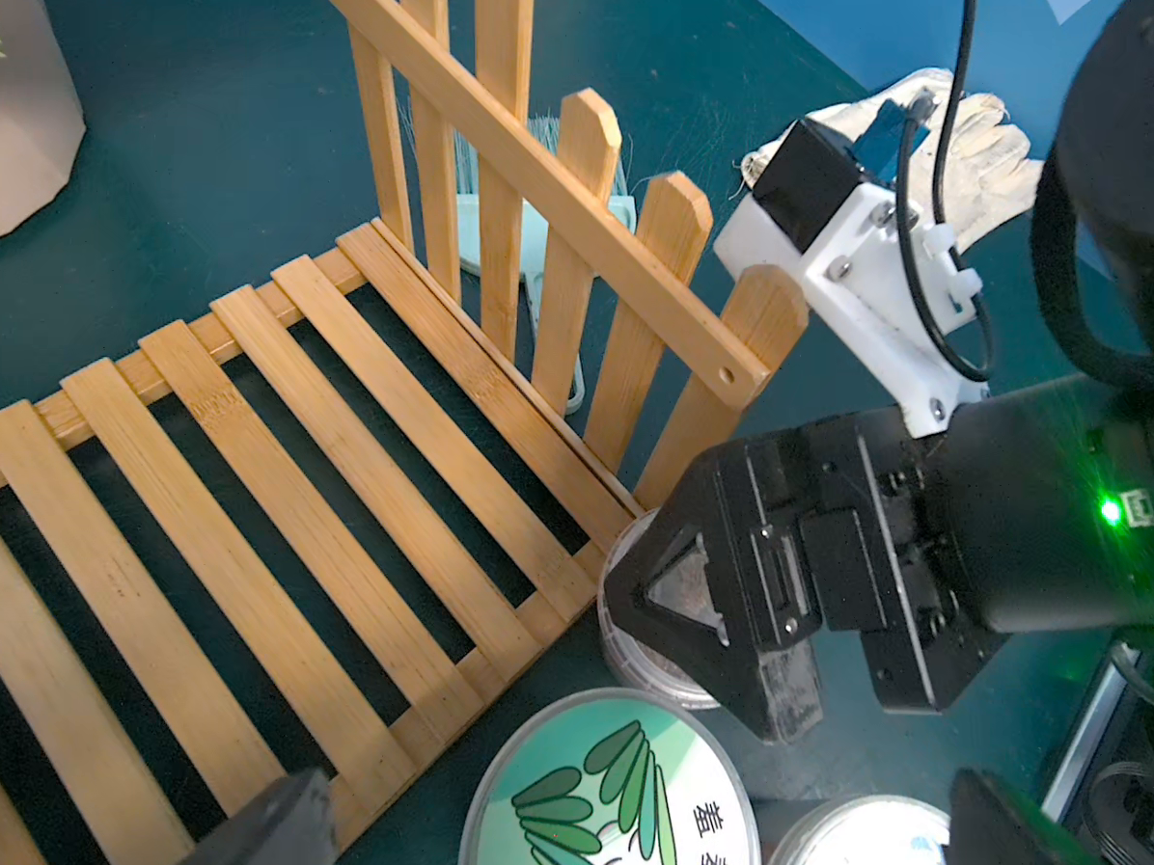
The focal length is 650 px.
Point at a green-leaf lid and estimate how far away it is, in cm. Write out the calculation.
Location: (604, 824)
Edge pixels: (466, 817), (754, 817)
Span in pixels = 754 - 466 = 288 px
Physical span ≈ 8.0 cm
Distance = focal length * physical span / span in pixels = 650 * 8.0 / 288 = 18.1 cm
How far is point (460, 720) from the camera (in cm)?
23.6
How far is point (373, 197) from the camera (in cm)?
35.3
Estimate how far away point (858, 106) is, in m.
0.453
